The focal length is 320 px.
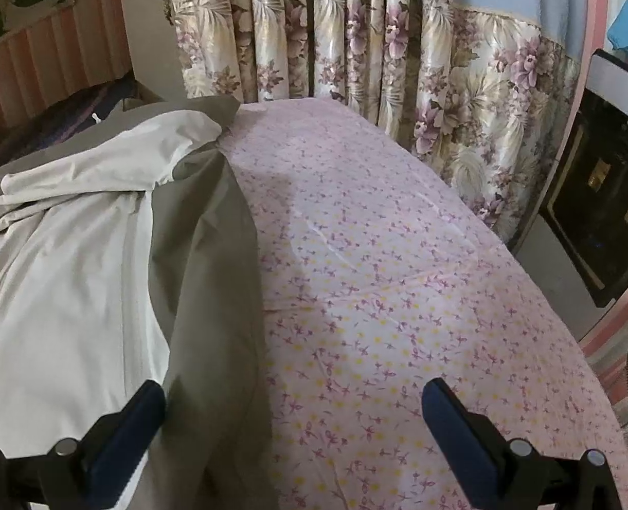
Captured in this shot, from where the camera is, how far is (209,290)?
15.3 centimetres

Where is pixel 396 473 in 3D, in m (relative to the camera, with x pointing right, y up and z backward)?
(0.043, -0.105, -0.124)

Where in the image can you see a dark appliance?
(625,197)

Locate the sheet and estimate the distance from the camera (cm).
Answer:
(394, 285), 21.2 cm

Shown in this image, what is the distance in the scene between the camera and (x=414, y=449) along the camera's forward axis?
0.13m

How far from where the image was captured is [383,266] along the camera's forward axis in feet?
0.74

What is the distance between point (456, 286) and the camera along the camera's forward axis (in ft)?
0.70

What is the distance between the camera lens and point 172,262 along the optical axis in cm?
18.8

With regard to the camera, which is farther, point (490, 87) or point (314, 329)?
point (490, 87)

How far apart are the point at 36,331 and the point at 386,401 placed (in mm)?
241

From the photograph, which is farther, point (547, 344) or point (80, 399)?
point (547, 344)

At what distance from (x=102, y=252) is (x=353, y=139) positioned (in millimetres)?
322

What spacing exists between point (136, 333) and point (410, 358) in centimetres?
16.8

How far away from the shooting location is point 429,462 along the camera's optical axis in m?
0.13

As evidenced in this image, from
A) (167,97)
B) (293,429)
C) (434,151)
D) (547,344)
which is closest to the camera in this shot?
(293,429)

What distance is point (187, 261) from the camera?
174mm

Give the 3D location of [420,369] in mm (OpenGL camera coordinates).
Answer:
(63, -64, -167)

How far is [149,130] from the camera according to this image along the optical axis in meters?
0.29

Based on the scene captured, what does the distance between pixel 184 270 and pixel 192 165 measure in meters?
0.11
